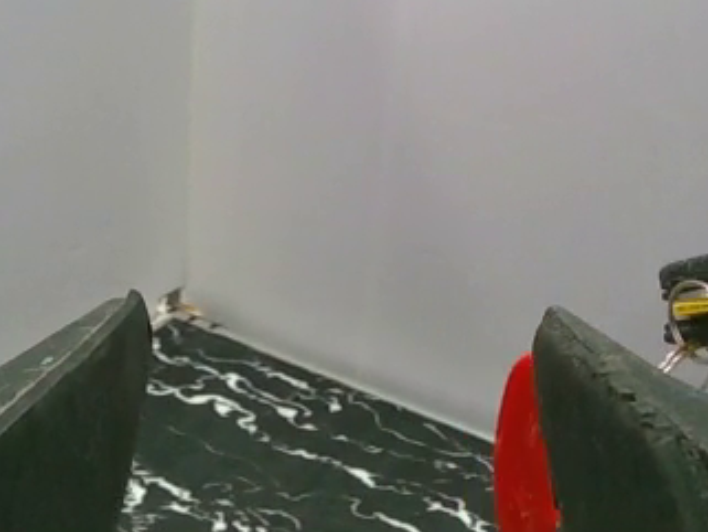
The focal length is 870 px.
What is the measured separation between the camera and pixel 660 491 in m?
0.089

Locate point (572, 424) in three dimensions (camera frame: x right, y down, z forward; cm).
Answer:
(3.1, 2.2, 12.3)

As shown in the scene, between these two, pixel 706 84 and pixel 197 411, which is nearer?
pixel 706 84

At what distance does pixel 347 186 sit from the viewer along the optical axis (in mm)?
861

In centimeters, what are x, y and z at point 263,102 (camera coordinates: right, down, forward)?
(-9.2, -16.7, 87.4)

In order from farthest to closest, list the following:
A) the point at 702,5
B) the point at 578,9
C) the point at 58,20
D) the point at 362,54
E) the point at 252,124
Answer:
1. the point at 252,124
2. the point at 362,54
3. the point at 58,20
4. the point at 578,9
5. the point at 702,5

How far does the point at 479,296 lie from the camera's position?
0.832 meters

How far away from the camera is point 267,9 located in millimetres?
829

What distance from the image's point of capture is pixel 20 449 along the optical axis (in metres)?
0.094

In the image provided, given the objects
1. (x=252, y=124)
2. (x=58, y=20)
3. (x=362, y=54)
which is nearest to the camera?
(x=58, y=20)

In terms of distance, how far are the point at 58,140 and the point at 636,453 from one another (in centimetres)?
76.6

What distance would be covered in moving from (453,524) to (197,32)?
54.0 cm

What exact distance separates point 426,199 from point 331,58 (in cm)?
16.1

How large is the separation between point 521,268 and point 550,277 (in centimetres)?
2.8

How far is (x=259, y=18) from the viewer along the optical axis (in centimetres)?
83.9

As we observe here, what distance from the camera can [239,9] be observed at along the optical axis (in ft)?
2.777

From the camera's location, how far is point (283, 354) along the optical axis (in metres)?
0.952

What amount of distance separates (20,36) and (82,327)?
66.8 centimetres

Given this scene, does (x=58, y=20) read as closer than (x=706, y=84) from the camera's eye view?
No

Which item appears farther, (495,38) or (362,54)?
(362,54)

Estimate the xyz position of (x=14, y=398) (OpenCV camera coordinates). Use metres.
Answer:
(-0.038, 0.015, 0.097)

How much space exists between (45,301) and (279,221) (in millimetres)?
249

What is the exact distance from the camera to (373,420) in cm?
84.8
